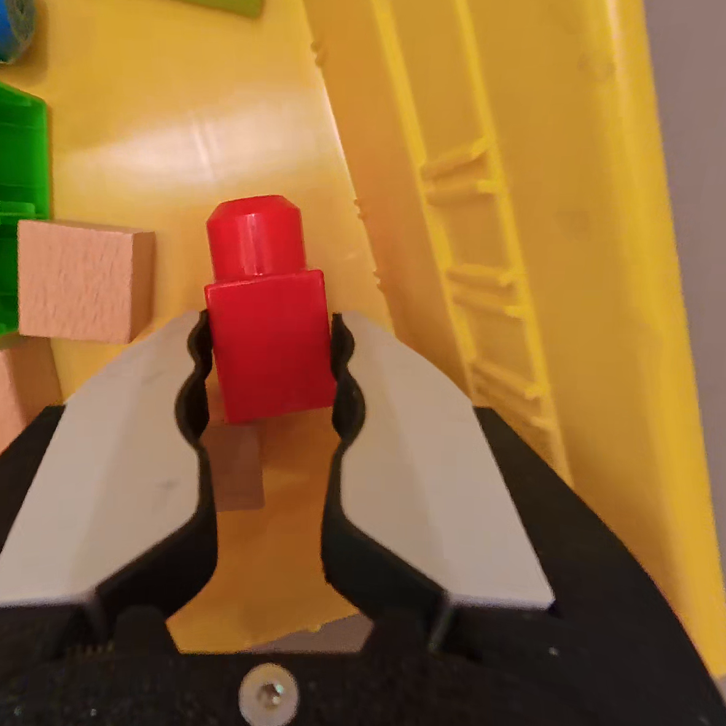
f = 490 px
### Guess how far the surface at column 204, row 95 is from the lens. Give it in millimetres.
139 millimetres

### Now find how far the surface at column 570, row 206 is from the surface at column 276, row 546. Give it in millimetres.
119 millimetres

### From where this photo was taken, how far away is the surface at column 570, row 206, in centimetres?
7.7 centimetres

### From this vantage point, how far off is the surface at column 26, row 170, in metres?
0.126 metres

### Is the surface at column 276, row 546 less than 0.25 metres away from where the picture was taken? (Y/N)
Y

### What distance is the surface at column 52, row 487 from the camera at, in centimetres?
6.8 centimetres

